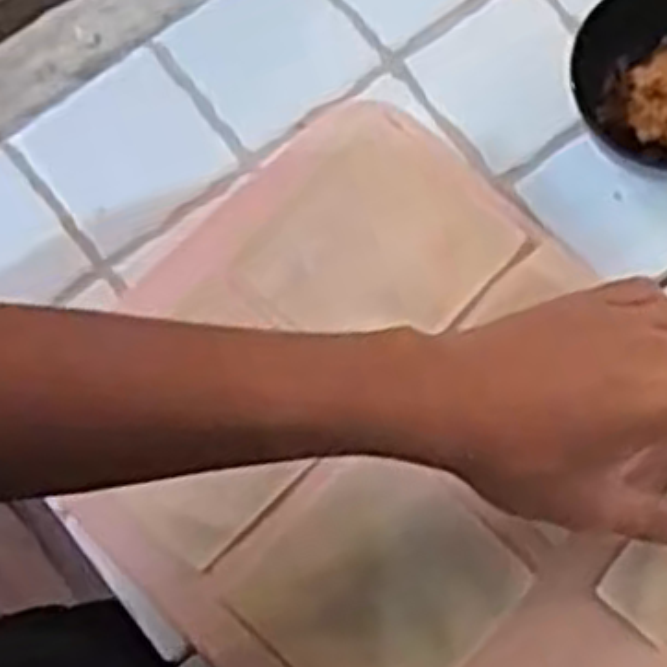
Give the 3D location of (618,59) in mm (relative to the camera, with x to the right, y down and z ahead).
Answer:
(129, -124, 563)

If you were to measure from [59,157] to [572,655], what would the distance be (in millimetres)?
328

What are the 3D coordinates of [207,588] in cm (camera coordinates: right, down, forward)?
(-5.4, 11.0, 53.4)

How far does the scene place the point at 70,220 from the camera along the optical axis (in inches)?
23.60

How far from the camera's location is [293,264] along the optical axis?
561mm

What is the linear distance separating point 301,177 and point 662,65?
172 mm

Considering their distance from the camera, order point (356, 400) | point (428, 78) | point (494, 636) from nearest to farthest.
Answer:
point (356, 400)
point (494, 636)
point (428, 78)

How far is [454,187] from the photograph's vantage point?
57.7 cm

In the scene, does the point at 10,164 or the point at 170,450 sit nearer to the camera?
the point at 170,450

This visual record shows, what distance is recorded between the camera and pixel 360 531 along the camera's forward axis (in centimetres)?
52.9

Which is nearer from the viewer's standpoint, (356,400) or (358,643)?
(356,400)

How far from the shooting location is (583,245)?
0.575m

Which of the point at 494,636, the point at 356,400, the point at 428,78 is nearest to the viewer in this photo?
the point at 356,400

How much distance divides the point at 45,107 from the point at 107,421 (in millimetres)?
240

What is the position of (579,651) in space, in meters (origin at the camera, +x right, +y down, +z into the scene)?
(0.103, 0.134, 0.506)

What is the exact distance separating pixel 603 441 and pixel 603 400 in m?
0.016

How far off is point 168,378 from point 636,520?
0.619ft

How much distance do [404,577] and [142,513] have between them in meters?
0.117

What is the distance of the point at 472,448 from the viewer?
448 mm

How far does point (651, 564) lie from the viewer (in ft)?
1.678

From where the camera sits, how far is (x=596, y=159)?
0.575m

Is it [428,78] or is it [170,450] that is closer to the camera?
[170,450]

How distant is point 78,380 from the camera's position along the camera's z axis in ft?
1.395
